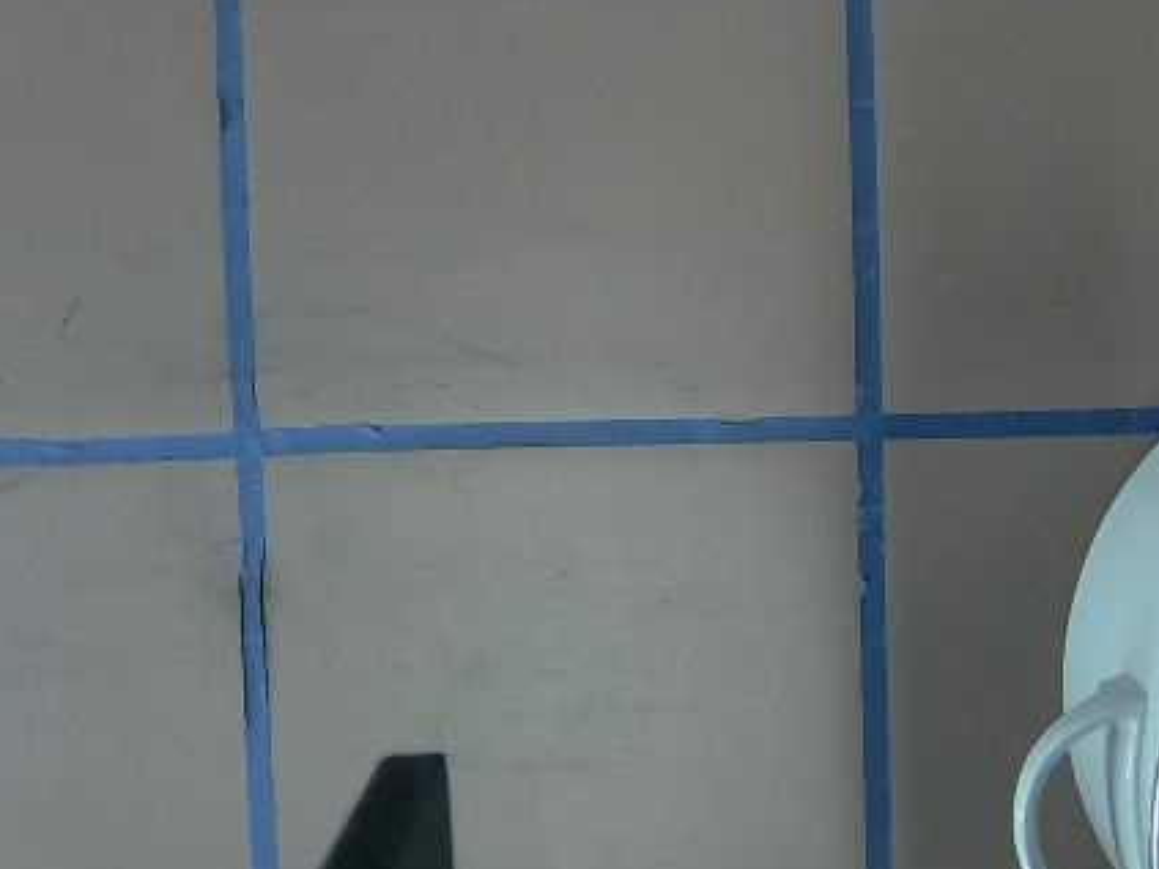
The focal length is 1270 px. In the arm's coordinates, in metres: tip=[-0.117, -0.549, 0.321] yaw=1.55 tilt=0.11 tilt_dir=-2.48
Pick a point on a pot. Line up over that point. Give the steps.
Pot: pixel (1132, 593)
Going straight down, the gripper lands at: (819, 454)
Error right in the picture ≈ 0.095 m
Error up in the picture ≈ -0.030 m
Picture right, in the arm's axes = (cos(yaw), sin(yaw)) = (cos(1.55), sin(1.55)) = (0.021, 1.000)
Picture up, in the arm's axes = (-sin(yaw), cos(yaw)) = (-1.000, 0.021)
Move = error right × picture right + error up × picture up = 0.095 × (0.021, 1.000) + (-0.030) × (-1.000, 0.021) = (0.032, 0.094) m
New position = tip + move = (-0.117, -0.549) + (0.032, 0.094) = (-0.085, -0.455) m
Length of the move = √(0.032² + 0.094²) = 0.099 m
Lined up before the move (within 0.02 m)? 0.099 ≥ 0.02, so no
